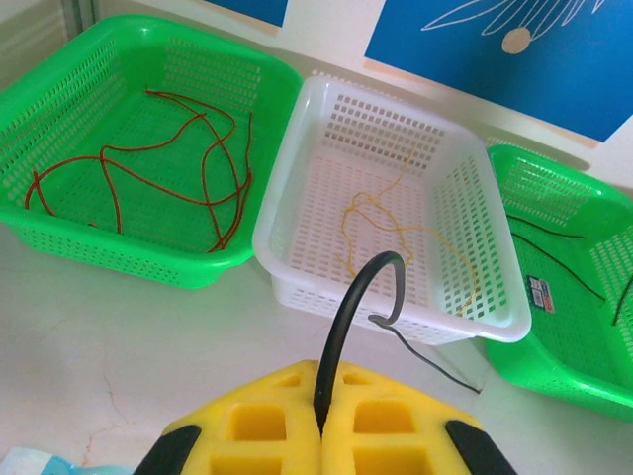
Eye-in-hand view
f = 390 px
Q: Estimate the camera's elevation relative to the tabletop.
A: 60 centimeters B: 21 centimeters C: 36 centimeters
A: C
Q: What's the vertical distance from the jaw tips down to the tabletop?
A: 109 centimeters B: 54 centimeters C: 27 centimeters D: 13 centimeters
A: C
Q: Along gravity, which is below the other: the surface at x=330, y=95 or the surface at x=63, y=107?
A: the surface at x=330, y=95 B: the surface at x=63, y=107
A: B
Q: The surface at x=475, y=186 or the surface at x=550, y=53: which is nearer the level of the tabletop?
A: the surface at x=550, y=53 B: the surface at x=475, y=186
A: B
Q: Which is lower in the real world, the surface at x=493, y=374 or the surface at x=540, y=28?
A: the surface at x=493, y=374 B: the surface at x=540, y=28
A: A
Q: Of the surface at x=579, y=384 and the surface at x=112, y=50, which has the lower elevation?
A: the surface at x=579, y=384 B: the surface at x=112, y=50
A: B
